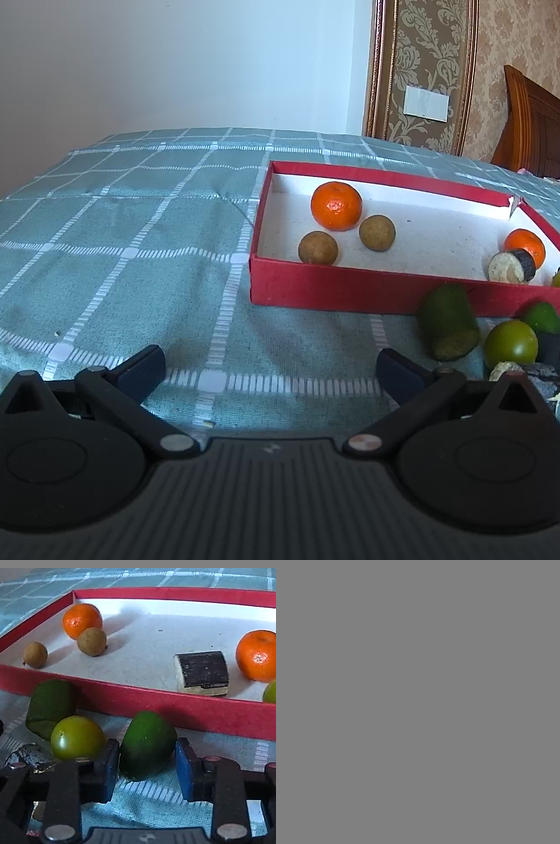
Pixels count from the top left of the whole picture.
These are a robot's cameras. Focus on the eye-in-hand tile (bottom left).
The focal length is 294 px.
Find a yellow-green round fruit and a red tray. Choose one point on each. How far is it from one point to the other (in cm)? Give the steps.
Yellow-green round fruit: at (77, 738), depth: about 15.7 cm
Red tray: at (228, 718), depth: about 17.1 cm
Difference in the image plane: about 8.8 cm
Depth difference = 17.1 - 15.7 = 1.4 cm
Total distance = sqrt(difference in the image plane^2 + depth difference^2) = sqrt(8.8^2 + 1.4^2) = 8.9 cm
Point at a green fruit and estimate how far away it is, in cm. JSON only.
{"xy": [147, 748], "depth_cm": 13.4}
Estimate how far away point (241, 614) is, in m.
0.32
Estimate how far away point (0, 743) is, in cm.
19.9
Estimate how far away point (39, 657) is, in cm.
27.1
